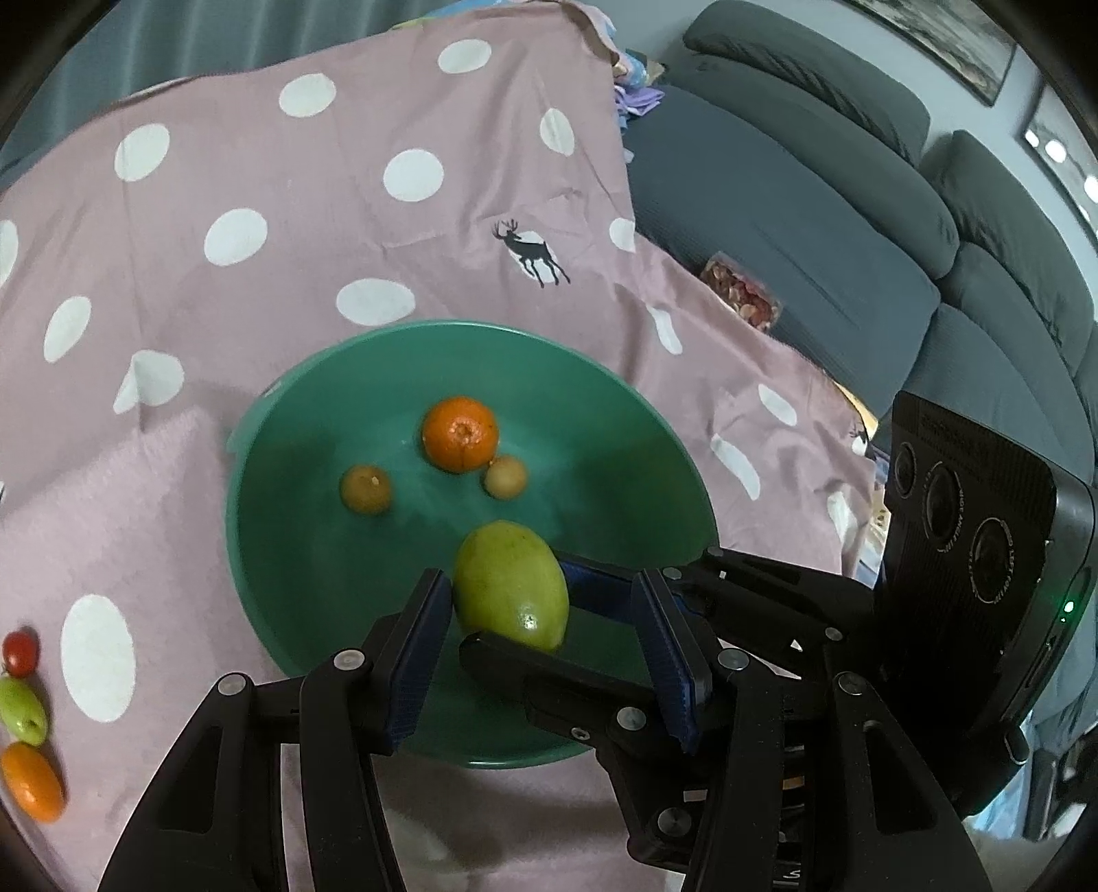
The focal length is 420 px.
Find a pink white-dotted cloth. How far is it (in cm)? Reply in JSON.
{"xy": [219, 230], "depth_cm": 27.2}
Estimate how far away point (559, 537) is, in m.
0.245
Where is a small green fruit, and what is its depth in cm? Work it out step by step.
Location: (508, 577)
Endpoints: (455, 570), (567, 595)
Size in pixels = √((567 - 455)² + (595 - 570)²) = 115 px
Actual size ≈ 3.3 cm
Distance = focal length · actual size / size in pixels = 420 · 3.3 / 115 = 12.1 cm
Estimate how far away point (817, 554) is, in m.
0.324
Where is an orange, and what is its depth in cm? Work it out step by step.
Location: (459, 429)
Endpoints: (423, 446), (496, 422)
Size in pixels = √((496 - 423)² + (446 - 422)²) = 77 px
Actual size ≈ 4.3 cm
Distance = focal length · actual size / size in pixels = 420 · 4.3 / 77 = 23.5 cm
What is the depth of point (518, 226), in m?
0.425
